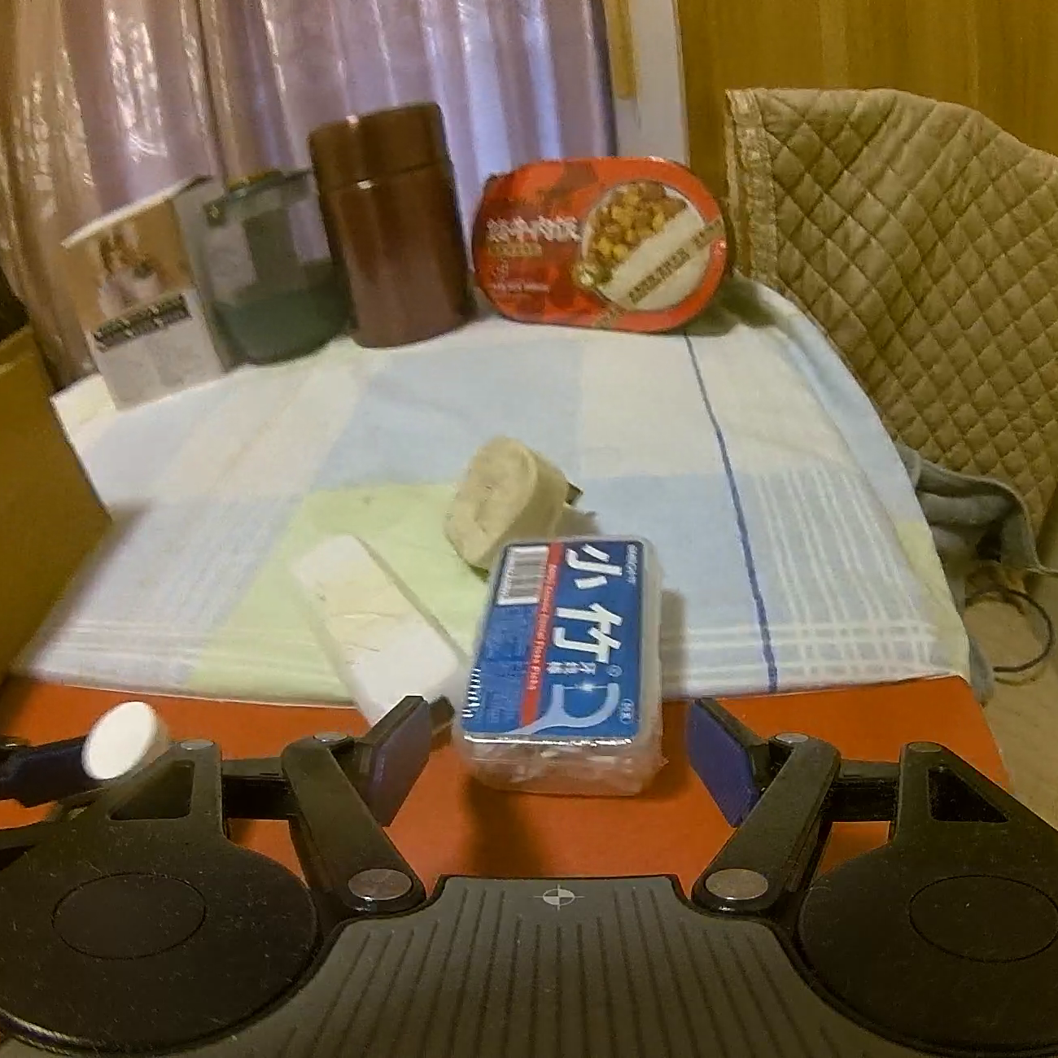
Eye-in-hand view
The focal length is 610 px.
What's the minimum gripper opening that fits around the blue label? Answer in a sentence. Side to side, the width of the blue label is about 47 millimeters.
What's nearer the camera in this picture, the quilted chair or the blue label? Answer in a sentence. Depth-wise, of the quilted chair and the blue label, the nearer is the blue label.
